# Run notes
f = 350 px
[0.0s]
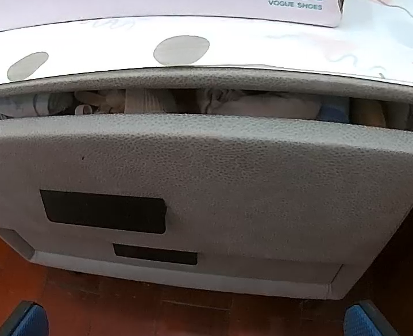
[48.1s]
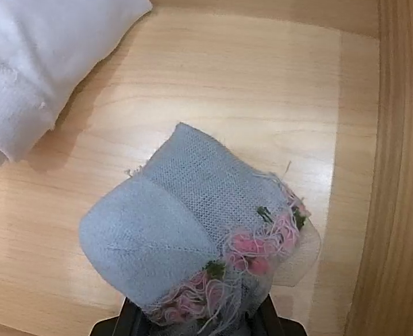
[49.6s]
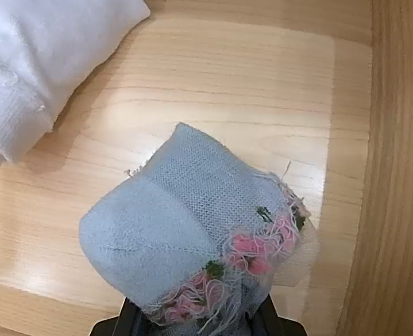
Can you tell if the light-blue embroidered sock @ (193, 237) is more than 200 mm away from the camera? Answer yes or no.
no

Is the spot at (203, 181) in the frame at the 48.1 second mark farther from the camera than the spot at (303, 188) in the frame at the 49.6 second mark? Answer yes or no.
no

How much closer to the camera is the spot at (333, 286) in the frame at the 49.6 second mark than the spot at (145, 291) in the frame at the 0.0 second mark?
417 mm

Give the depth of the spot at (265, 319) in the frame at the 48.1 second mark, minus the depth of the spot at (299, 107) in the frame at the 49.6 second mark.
-70 mm

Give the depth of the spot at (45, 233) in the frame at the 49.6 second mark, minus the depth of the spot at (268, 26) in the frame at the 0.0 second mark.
-42 mm

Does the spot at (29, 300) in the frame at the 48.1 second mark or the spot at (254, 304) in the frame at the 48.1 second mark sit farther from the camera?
the spot at (29, 300) in the frame at the 48.1 second mark

